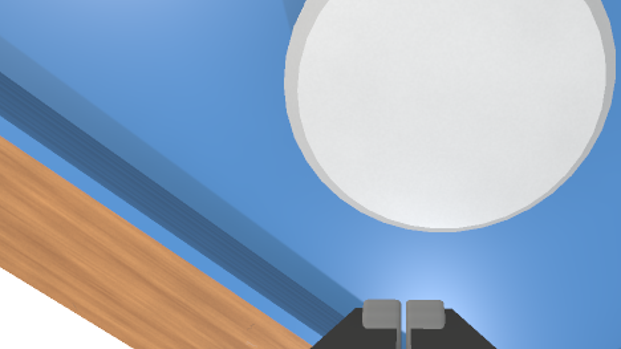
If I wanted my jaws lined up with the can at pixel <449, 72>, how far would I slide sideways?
1.1 cm to the right

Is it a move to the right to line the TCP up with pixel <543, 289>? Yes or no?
yes

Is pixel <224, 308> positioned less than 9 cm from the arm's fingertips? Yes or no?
no

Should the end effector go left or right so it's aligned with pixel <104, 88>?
left

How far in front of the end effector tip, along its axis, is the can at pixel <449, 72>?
about 6.0 cm

